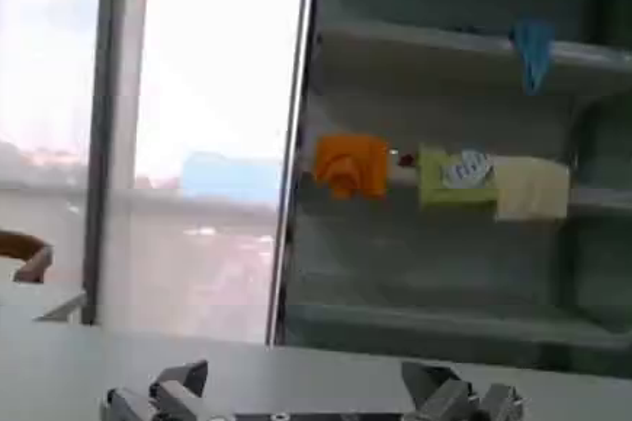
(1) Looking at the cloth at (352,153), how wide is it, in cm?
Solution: The cloth at (352,153) is approximately 16.9 cm in width.
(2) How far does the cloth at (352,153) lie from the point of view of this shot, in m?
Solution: The z-distance from the camera to the cloth at (352,153) is 1.156 m.
